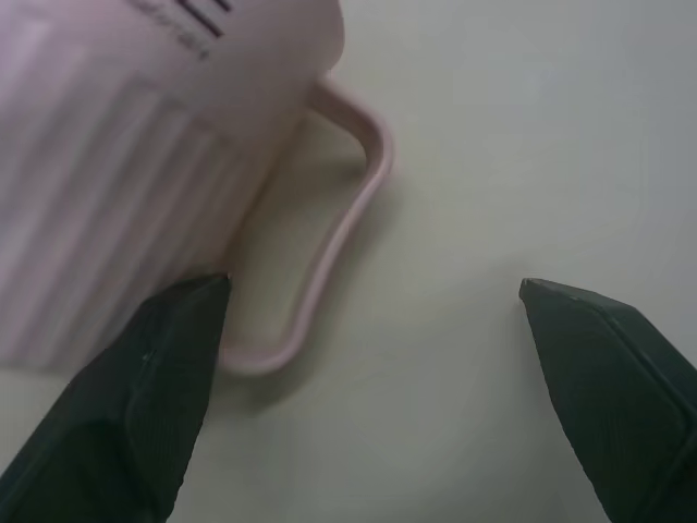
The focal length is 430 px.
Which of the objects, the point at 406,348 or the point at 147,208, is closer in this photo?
the point at 147,208

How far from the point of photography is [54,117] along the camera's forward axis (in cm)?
6.4

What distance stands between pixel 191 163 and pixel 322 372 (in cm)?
6.4

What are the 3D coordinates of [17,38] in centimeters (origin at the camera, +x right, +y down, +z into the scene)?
(-4.7, -3.2, 6.1)

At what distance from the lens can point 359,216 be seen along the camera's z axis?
0.110m

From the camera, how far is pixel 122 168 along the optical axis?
0.231ft

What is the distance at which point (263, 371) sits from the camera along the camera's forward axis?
0.350ft

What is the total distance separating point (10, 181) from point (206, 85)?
0.112 feet

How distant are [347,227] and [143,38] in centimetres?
5.9

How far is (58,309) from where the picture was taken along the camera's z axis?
0.239ft

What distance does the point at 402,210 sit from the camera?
11.8 centimetres

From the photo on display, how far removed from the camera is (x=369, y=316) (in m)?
0.115

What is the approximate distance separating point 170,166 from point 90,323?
0.032 m

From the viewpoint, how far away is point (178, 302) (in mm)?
75

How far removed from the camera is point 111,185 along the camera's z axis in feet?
0.232

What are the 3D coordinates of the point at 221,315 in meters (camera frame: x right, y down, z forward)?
(-0.026, 0.011, 0.089)

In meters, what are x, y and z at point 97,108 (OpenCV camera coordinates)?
(-0.039, -0.024, 0.066)

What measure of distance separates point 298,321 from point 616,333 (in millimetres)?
68

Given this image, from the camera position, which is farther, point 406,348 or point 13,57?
point 406,348
